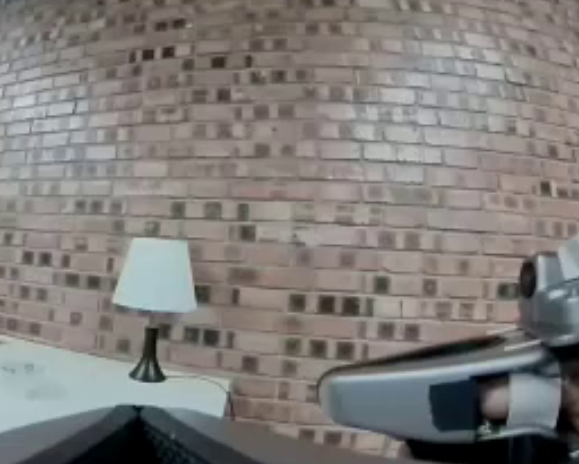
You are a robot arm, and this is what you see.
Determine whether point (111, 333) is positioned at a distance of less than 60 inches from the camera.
yes
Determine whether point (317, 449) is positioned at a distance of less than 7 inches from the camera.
yes
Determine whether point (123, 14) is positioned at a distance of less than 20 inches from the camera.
no
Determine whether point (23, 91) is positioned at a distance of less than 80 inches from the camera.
yes
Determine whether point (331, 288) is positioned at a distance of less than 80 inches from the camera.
yes
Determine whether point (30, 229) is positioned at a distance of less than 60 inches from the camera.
yes
